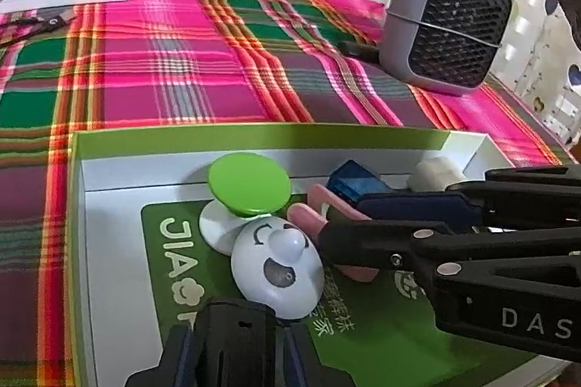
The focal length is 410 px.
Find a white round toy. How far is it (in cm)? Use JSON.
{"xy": [277, 269], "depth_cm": 14.5}
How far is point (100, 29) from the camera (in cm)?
28.7
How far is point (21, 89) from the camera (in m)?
0.224
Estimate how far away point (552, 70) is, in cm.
65.9
